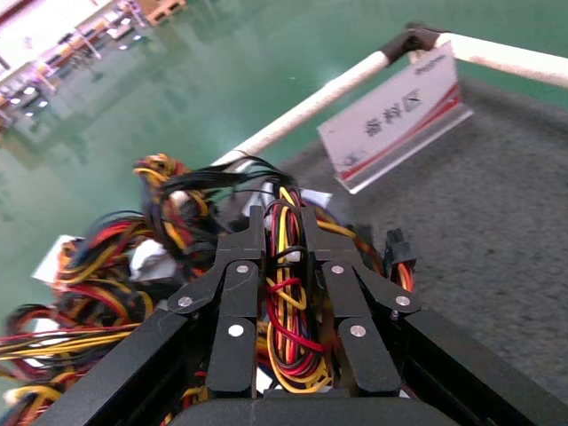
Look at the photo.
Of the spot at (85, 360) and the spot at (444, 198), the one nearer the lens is the spot at (85, 360).
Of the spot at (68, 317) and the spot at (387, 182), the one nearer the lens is the spot at (68, 317).
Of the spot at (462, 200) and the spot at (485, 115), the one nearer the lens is the spot at (462, 200).
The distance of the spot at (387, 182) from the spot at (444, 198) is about 3 inches.
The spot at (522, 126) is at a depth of 21 inches.
